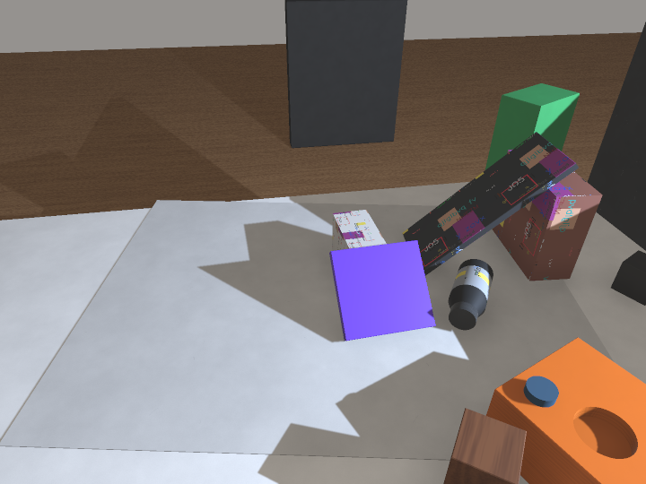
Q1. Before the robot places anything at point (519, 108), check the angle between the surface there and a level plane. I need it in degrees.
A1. 90 degrees

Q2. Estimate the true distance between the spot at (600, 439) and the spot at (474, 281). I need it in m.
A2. 0.21 m

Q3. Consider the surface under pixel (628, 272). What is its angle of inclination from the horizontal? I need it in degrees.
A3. 90 degrees

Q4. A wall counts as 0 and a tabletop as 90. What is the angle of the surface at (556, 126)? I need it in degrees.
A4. 0 degrees

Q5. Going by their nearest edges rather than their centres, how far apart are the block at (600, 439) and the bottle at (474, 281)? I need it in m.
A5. 0.09 m

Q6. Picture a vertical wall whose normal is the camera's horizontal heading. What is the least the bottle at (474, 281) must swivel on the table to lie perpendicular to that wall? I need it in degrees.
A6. 24 degrees

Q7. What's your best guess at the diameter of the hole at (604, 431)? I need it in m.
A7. 0.04 m

